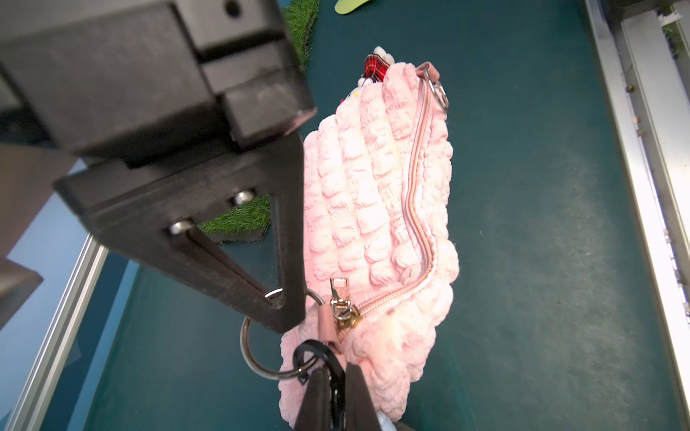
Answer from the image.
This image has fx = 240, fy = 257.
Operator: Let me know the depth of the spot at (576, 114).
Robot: about 21.5 cm
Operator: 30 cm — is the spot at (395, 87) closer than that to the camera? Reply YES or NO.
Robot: YES
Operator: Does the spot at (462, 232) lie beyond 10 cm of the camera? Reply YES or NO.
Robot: YES
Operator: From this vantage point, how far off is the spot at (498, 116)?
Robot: about 24.5 cm
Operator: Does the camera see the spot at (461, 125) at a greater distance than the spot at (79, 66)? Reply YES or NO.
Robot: YES
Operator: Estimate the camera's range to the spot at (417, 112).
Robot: about 15.7 cm
